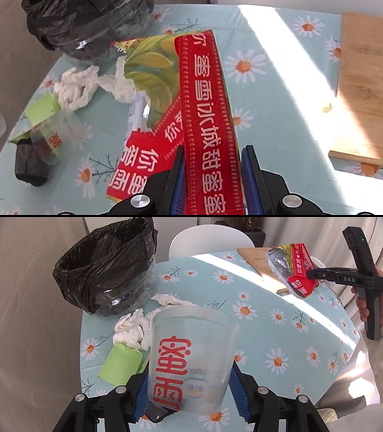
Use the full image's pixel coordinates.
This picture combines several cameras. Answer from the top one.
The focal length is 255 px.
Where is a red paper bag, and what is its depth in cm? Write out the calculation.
Pixel: (210, 130)
Opposite edges: (182, 127), (232, 123)
Span in pixels = sqrt((232 - 182)^2 + (127 - 123)^2) = 50 px
True span ≈ 2.4 cm
Depth = focal length * true span / span in pixels = 255 * 2.4 / 50 = 12.2 cm
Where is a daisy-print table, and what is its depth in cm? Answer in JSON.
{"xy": [294, 80], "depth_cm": 33.7}
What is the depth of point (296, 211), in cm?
7.2
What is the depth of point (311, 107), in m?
0.31
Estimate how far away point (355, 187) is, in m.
0.23
